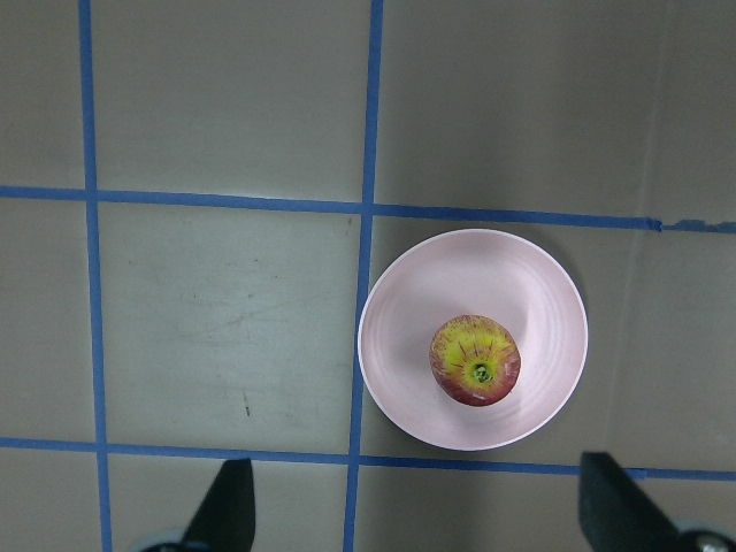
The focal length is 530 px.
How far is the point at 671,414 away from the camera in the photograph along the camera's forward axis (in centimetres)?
50.4

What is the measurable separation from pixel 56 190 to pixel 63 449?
0.248 metres

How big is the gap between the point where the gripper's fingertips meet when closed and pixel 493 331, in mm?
274

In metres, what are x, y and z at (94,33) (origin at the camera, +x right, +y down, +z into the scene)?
(-0.231, -0.201, 0.441)

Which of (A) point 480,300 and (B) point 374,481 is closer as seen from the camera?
(A) point 480,300

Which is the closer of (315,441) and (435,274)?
(435,274)

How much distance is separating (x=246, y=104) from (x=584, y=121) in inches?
11.35

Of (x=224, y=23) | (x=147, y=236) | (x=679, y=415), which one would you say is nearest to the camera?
(x=224, y=23)

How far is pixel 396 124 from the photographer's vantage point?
45.5 centimetres

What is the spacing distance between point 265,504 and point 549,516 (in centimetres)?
28.1

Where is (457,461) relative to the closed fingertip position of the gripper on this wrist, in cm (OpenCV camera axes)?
(6.9, 12.2, 35.3)

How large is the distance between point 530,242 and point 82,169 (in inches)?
15.35

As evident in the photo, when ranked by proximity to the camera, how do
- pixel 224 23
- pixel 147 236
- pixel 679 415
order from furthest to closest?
pixel 679 415
pixel 147 236
pixel 224 23

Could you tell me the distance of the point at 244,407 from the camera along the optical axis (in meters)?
0.503

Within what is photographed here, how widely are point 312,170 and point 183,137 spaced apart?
0.373ft

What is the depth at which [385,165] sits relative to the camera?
461 mm

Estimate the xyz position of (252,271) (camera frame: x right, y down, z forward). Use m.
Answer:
(-0.109, -0.003, 0.479)

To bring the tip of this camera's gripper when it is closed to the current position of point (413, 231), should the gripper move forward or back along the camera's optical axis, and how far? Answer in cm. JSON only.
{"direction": "forward", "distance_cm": 31.2}

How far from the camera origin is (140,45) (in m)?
0.443

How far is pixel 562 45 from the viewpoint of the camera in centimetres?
44.2

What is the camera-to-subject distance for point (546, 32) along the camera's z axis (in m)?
0.440

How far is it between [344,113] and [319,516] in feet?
1.263

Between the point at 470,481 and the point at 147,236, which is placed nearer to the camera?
the point at 147,236

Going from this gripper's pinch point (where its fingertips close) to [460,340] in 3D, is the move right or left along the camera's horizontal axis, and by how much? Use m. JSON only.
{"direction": "right", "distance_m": 0.057}

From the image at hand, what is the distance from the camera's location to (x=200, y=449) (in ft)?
1.678

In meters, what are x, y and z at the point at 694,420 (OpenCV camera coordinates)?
(0.306, 0.139, 0.505)

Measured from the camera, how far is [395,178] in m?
0.464
